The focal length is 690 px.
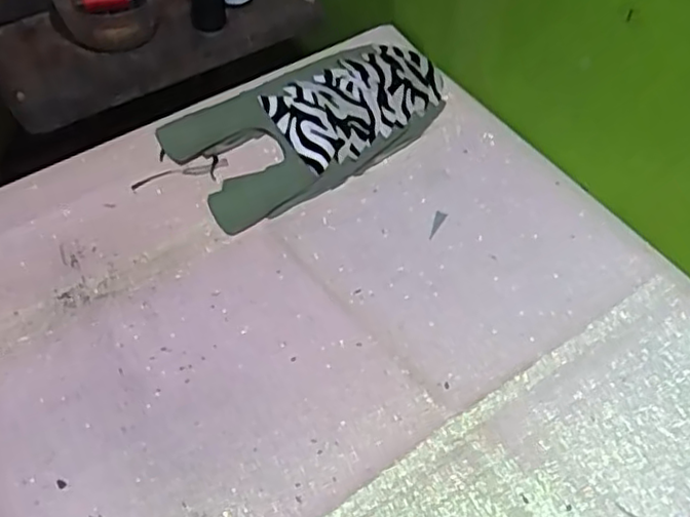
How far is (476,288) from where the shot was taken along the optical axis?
0.63m

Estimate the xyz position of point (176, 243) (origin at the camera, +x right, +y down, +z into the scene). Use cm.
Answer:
(-15.8, -1.3, 63.7)

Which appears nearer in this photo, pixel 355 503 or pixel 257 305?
pixel 355 503

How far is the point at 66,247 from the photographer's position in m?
0.61

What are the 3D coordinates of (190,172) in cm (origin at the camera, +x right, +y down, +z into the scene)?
(-15.4, -8.4, 68.0)

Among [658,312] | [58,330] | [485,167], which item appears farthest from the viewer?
[485,167]

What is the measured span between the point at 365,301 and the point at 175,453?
0.689 ft

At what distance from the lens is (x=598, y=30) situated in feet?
2.06

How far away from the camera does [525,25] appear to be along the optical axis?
27.44 inches

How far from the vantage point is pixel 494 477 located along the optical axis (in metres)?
0.53

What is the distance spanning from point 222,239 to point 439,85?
1.020 ft

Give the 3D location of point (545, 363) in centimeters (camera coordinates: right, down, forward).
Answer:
(16.8, 9.0, 59.2)

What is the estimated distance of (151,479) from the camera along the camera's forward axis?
50.0 cm

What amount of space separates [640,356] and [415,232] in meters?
0.22

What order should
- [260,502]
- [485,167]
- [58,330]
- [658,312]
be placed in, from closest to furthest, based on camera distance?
[260,502]
[58,330]
[658,312]
[485,167]

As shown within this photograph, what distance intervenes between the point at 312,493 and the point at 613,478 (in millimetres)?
230

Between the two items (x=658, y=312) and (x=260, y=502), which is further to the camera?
(x=658, y=312)

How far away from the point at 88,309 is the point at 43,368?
6.6 cm

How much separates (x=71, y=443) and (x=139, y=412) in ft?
0.18

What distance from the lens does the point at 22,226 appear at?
24.50 inches

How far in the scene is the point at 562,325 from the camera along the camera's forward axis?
61.4cm

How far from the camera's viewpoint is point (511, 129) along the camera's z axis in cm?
75.5
